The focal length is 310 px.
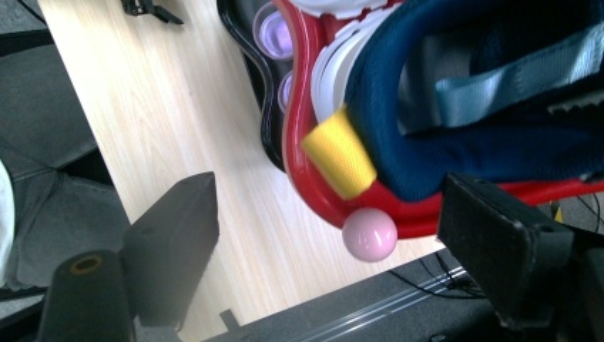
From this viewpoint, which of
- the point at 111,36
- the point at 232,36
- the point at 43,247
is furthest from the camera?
the point at 43,247

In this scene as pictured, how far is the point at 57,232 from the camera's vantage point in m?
0.523

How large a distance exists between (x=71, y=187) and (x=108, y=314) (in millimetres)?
648

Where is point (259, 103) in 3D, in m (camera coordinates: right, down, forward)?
(-0.064, -0.104, 0.480)

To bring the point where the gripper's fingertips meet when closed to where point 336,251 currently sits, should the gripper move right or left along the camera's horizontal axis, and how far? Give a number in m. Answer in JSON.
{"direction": "right", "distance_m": 0.053}

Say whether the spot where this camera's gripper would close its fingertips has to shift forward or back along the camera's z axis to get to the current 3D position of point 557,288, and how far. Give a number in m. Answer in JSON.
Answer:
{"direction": "back", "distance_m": 0.047}

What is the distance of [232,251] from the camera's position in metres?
0.513

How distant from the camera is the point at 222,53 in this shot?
46.3 cm

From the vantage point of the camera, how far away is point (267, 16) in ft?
1.101

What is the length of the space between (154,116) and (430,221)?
1.376 feet

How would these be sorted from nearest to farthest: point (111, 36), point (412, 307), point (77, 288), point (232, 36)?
point (77, 288)
point (232, 36)
point (111, 36)
point (412, 307)

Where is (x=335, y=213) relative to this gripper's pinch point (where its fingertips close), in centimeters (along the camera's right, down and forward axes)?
(1.3, 2.0, 8.4)

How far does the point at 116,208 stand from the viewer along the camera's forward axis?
565 millimetres

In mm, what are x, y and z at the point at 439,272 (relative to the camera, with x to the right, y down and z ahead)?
(602, 447, 1345)

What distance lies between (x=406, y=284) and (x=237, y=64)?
47.58 inches

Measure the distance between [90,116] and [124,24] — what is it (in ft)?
0.456

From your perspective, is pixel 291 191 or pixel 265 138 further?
pixel 291 191

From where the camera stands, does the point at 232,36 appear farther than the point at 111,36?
No

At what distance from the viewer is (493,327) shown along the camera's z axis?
56.26 inches

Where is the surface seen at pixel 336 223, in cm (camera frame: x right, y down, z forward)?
(2.3, 3.4, 19.9)

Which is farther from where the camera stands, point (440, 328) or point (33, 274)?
point (440, 328)

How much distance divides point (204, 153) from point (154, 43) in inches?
6.77

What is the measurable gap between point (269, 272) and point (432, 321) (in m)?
1.170

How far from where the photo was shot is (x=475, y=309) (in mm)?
1399

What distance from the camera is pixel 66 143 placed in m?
0.547

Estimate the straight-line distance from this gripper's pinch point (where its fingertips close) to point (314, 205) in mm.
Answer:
85

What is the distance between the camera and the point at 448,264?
4.407ft
